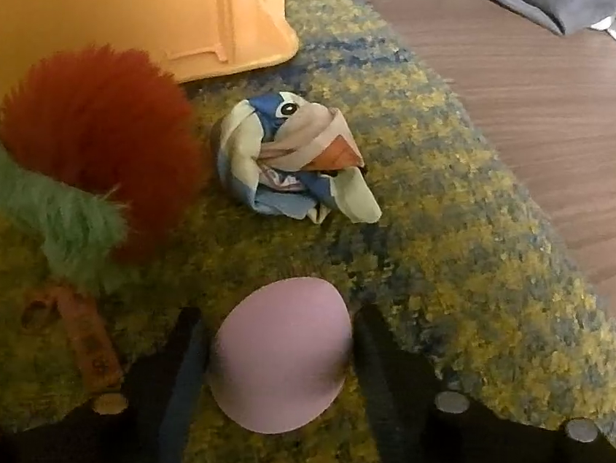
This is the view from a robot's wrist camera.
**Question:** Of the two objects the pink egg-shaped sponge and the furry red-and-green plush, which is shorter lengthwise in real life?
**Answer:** pink egg-shaped sponge

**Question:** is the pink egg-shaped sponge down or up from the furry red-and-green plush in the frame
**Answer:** down

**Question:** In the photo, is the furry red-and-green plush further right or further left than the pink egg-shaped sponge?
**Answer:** left

